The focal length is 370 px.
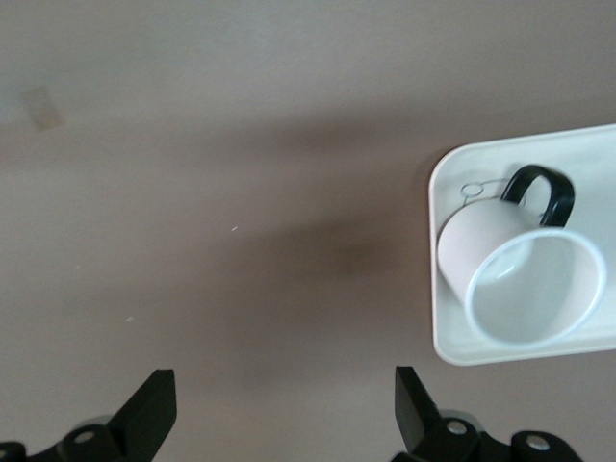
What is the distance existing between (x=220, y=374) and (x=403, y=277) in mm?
215

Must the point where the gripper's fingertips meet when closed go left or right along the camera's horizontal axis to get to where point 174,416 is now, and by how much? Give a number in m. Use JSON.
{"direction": "left", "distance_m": 0.044}

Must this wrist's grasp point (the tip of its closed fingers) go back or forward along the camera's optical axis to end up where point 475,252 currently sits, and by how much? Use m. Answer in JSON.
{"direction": "forward", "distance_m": 0.105}

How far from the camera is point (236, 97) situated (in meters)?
0.29

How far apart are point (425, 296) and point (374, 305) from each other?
0.162ft

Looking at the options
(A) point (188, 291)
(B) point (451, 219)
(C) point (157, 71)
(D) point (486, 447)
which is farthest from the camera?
(A) point (188, 291)

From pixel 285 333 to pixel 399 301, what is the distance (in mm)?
117

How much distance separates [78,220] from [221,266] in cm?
13.1

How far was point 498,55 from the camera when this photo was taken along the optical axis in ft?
0.92

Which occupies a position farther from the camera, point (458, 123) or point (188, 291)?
point (188, 291)

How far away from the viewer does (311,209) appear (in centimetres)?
32.4

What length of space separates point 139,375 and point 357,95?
0.35 m

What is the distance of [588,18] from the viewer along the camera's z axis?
27.0 centimetres

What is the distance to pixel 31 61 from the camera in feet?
0.92

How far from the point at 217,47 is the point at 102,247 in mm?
202

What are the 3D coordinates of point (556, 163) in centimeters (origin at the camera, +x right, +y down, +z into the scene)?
(20.5, -6.0, 30.9)

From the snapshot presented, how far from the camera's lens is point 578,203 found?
1.059 ft

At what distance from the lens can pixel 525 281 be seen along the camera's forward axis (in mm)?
348

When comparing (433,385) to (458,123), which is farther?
(433,385)

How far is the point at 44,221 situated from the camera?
0.33m

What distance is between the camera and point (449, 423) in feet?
0.35

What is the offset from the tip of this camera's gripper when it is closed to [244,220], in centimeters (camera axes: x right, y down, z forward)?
(-4.8, -7.5, 16.3)

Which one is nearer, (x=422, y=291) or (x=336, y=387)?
(x=422, y=291)

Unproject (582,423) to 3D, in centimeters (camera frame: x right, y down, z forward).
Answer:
(30.9, 21.4, 42.1)

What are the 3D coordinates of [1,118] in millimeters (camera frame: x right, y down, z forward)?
(-246, -92, 294)

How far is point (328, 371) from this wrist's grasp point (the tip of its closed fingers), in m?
0.24

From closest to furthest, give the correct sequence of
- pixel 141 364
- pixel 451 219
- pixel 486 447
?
pixel 486 447
pixel 451 219
pixel 141 364
